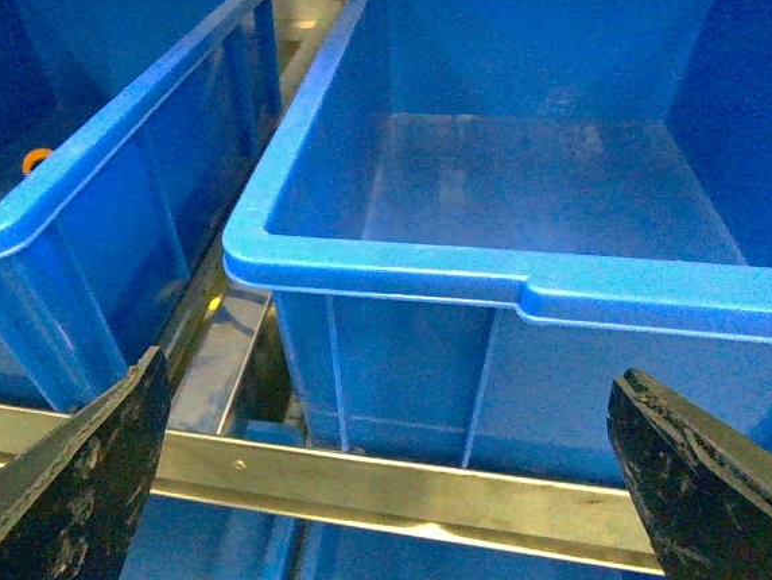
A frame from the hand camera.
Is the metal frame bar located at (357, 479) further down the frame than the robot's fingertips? yes
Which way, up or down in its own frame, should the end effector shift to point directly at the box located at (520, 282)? down
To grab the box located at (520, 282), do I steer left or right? right
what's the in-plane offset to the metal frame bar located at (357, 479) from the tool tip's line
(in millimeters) left 1 millimetre and down 193 millimetres
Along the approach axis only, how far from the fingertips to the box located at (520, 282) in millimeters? 80 millimetres
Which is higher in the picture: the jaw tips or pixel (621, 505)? the jaw tips
